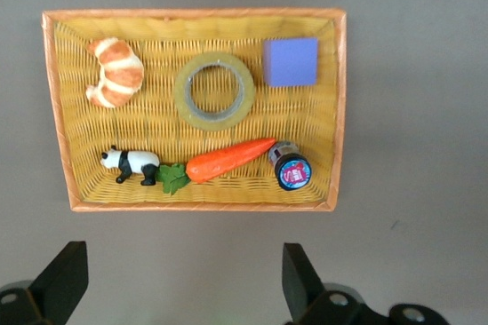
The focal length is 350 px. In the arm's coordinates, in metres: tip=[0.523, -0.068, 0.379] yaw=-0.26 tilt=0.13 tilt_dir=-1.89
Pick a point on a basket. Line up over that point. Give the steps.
Basket: pixel (303, 114)
Going straight down, the gripper lands at: (200, 126)
Error right in the image ≈ 0.157 m
Error up in the image ≈ 0.006 m
Image right, in the arm's axes = (cos(yaw), sin(yaw)) = (cos(-0.26), sin(-0.26)) = (0.966, -0.257)
Image up, in the arm's axes = (-sin(yaw), cos(yaw)) = (0.257, 0.966)
Move = error right * image right + error up * image up = 0.157 * (0.966, -0.257) + 0.006 * (0.257, 0.966) = (0.153, -0.035) m
New position = tip + move = (0.523, -0.068) + (0.153, -0.035) = (0.676, -0.103) m
Distance to move = sqrt(0.153^2 + (-0.035)^2) = 0.157 m
Lined up before the move (within 0.02 m)? 0.157 >= 0.02, so no
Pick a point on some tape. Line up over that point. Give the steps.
Tape: pixel (228, 117)
Going straight down, the gripper lands at: (200, 126)
Error right in the image ≈ 0.038 m
Error up in the image ≈ 0.011 m
Image right, in the arm's axes = (cos(yaw), sin(yaw)) = (cos(-0.26), sin(-0.26)) = (0.966, -0.257)
Image up, in the arm's axes = (-sin(yaw), cos(yaw)) = (0.257, 0.966)
Move = error right * image right + error up * image up = 0.038 * (0.966, -0.257) + 0.011 * (0.257, 0.966) = (0.040, 0.001) m
New position = tip + move = (0.523, -0.068) + (0.040, 0.001) = (0.563, -0.067) m
Distance to move = sqrt(0.040^2 + 0.001^2) = 0.040 m
Lined up before the move (within 0.02 m)? 0.040 >= 0.02, so no
